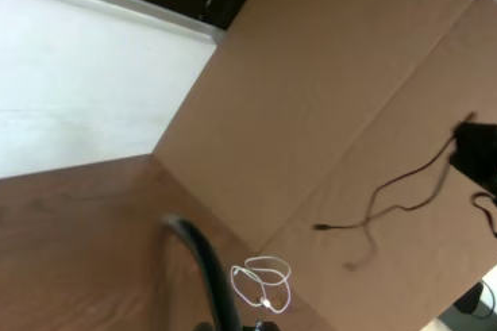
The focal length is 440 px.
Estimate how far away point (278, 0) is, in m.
1.002
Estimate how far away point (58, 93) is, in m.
0.770
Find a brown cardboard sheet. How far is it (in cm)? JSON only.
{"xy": [351, 8], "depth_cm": 93.8}
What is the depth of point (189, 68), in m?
1.070
